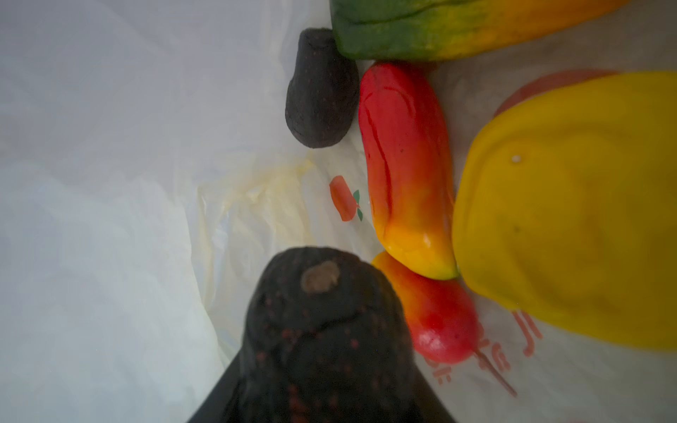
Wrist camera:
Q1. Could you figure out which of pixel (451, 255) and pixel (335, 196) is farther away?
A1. pixel (335, 196)

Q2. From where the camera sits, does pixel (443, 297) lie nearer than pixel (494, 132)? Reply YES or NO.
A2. NO

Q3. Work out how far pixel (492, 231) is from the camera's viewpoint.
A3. roughly 3.2 inches

